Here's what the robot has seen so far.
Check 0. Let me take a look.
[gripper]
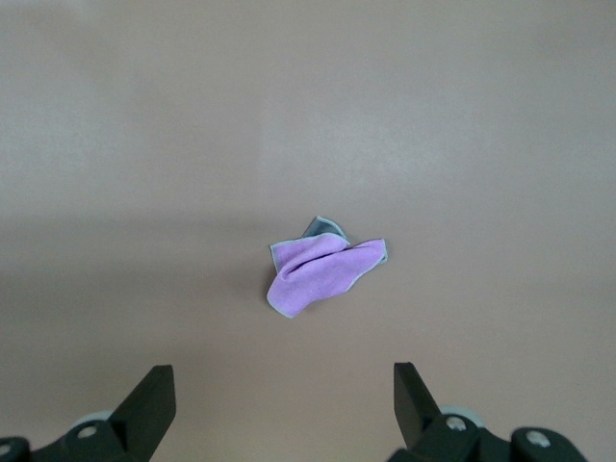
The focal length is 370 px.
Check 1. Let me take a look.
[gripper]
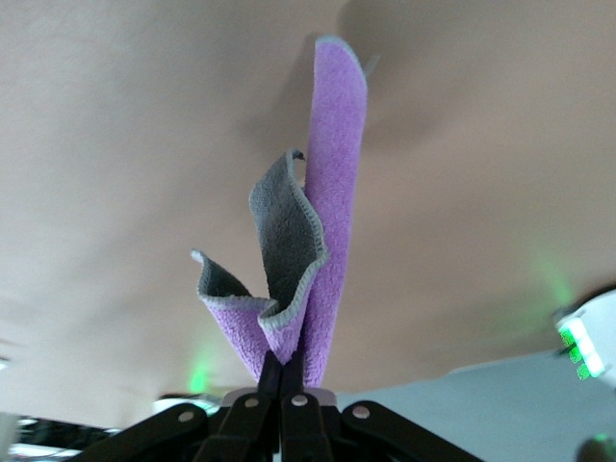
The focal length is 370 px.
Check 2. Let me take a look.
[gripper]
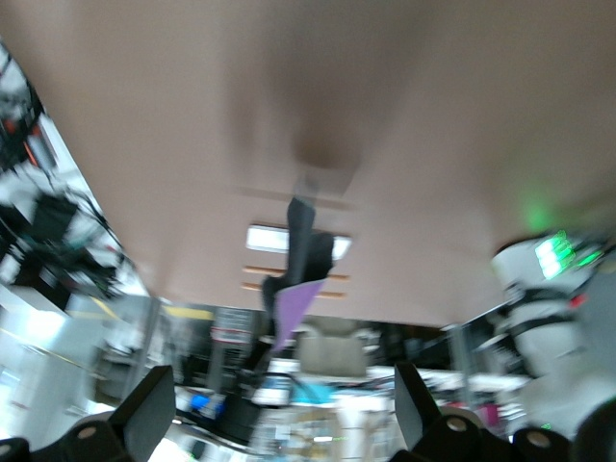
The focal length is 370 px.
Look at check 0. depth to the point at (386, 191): 617 mm
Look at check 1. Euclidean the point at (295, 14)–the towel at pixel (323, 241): 173 mm
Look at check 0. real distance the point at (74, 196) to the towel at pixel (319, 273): 426 mm
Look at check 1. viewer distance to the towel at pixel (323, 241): 161 mm
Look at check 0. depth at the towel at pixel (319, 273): 587 mm
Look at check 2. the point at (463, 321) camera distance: 1377 mm
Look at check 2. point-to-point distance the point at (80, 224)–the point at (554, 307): 1065 mm
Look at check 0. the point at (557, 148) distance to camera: 607 mm
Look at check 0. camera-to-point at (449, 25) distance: 580 mm
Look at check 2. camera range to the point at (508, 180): 676 mm
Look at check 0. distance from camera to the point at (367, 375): 662 mm
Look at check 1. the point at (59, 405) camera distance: 1118 mm
